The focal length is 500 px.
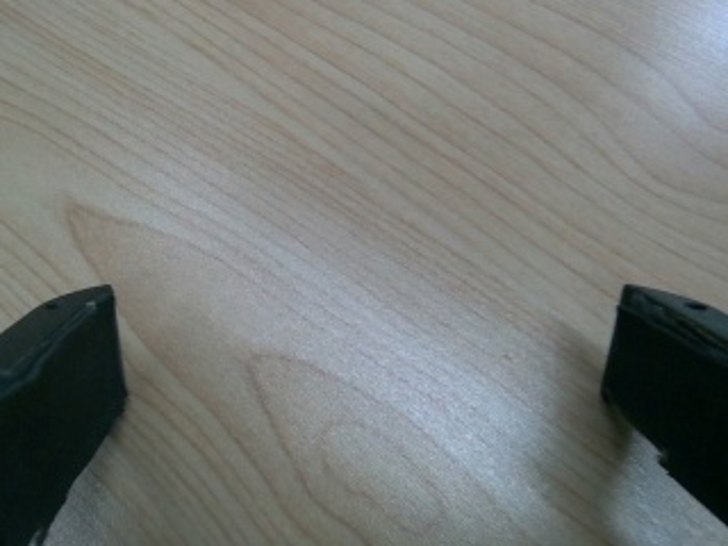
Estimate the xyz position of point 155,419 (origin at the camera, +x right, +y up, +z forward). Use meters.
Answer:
(-0.040, -0.028, 0.091)

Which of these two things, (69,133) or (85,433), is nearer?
(85,433)

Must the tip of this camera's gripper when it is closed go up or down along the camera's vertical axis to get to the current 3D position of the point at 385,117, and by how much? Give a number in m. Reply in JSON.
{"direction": "up", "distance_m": 0.046}

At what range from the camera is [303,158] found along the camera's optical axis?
0.393 feet

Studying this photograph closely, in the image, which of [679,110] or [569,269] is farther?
[679,110]

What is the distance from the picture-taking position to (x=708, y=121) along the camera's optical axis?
5.28 inches

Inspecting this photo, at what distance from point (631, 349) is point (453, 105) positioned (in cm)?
7.6

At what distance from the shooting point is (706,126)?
13.4cm

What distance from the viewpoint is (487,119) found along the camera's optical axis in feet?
0.425

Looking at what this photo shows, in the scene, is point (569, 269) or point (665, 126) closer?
point (569, 269)

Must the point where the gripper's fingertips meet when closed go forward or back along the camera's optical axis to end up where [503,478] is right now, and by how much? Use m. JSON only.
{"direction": "back", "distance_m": 0.020}

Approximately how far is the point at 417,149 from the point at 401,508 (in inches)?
3.18

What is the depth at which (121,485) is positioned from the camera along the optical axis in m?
0.086

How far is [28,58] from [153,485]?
12.1 centimetres

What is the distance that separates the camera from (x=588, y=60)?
141 millimetres

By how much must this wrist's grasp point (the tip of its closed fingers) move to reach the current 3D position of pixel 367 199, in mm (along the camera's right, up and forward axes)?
(2, 24, 4)

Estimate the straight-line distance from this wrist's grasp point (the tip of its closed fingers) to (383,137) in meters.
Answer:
0.042

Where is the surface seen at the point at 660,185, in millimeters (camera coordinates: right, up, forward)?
(70, 21, 125)

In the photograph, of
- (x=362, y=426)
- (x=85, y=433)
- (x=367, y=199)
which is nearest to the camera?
(x=85, y=433)

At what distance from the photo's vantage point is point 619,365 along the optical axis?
0.084m

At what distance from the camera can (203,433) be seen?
9.1 cm

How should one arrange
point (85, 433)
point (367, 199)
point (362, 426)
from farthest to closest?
point (367, 199) > point (362, 426) > point (85, 433)

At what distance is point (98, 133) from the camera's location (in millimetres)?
119

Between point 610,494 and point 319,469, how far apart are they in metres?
0.053

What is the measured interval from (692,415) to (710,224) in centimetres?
6.7

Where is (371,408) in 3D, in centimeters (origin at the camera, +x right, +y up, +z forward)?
(0.1, -2.6, 9.6)

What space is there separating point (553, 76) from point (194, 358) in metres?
0.118
